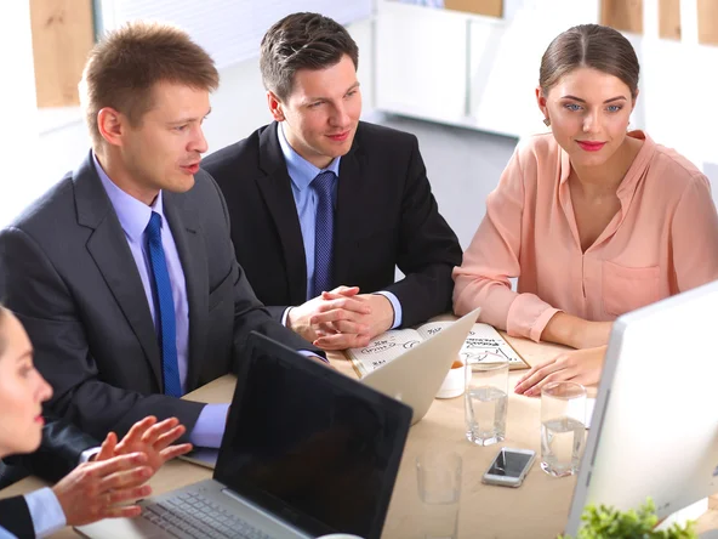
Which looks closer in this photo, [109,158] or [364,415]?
[364,415]

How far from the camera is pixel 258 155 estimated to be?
2.94 meters

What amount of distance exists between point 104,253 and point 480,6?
439cm

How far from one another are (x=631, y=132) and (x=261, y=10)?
3414 mm

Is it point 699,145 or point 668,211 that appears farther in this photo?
point 699,145

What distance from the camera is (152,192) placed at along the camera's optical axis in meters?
2.31

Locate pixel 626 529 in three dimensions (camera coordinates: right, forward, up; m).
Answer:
(0.30, 1.29, -0.29)

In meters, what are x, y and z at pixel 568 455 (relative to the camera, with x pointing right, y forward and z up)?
(0.36, 1.99, -0.32)

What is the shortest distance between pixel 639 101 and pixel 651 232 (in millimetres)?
3194

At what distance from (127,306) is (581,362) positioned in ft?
2.99

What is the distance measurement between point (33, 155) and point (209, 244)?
2484 millimetres

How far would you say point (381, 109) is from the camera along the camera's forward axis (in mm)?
6828

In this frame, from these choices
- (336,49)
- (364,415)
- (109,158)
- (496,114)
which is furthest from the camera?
(496,114)

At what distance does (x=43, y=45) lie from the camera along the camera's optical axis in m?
4.65

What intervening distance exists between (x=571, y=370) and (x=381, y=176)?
886 millimetres

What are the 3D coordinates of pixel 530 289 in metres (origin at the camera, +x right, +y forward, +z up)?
(0.43, 2.85, -0.05)

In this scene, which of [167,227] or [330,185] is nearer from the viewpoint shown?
[167,227]

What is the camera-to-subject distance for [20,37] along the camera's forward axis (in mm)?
4480

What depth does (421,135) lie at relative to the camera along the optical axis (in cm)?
655

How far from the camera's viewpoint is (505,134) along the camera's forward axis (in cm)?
644

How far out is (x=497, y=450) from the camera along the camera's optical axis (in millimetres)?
2057

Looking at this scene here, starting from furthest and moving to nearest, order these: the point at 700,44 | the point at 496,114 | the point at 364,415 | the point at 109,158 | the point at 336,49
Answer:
the point at 496,114
the point at 700,44
the point at 336,49
the point at 109,158
the point at 364,415

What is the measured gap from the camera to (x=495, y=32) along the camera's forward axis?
6227 mm
